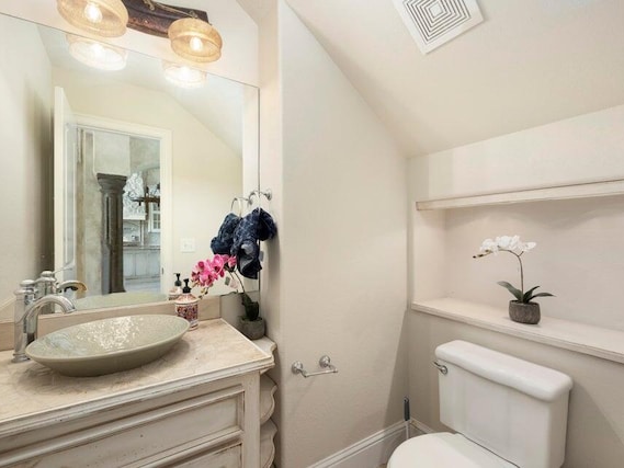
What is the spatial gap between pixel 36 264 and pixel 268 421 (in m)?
1.15

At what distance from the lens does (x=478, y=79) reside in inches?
49.0

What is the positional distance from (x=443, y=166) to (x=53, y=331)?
1.89m

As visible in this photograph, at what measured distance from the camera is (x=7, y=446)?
711 millimetres

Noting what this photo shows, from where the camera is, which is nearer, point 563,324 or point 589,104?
point 589,104

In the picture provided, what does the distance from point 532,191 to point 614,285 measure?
52 centimetres

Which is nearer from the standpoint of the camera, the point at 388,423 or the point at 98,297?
the point at 98,297

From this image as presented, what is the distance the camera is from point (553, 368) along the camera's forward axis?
1201 mm

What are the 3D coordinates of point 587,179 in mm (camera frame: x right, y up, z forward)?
(1056, 210, 1150)

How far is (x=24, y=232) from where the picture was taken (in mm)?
1151

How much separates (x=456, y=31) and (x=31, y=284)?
178 centimetres

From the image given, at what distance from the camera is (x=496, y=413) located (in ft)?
3.83

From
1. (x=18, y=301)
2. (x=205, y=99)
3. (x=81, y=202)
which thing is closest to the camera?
(x=18, y=301)

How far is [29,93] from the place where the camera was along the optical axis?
3.90ft

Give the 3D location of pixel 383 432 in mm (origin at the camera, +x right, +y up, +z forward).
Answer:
(390, -1084, 1649)

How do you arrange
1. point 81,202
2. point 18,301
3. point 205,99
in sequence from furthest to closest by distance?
point 205,99
point 81,202
point 18,301

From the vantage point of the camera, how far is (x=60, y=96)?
4.06 feet

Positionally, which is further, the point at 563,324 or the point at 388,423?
the point at 388,423

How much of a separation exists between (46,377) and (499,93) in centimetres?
189

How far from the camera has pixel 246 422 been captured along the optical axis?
101 centimetres

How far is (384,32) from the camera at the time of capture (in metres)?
1.25

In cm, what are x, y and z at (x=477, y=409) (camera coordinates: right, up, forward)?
(68, -72, 123)

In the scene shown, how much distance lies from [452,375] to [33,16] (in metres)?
2.21
